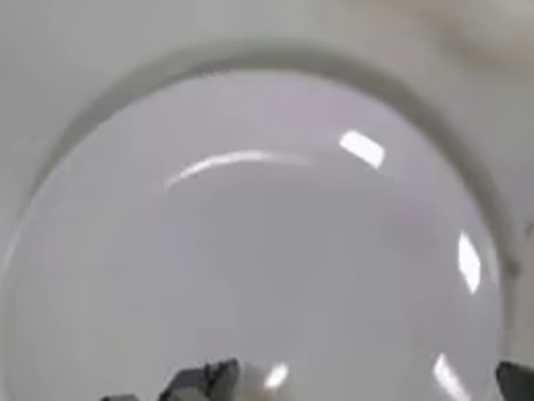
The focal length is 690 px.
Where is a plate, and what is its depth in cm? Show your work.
Pixel: (258, 287)
Endpoints: (2, 305), (490, 237)
Apparent size = sqrt((490 - 2)^2 + (305 - 237)^2) = 493 px
True size ≈ 31.8 cm
Depth = focal length * true size / apparent size = 690 * 31.8 / 493 = 44.5 cm
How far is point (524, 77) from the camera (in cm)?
48.3
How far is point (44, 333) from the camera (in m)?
0.424
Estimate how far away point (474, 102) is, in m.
0.477
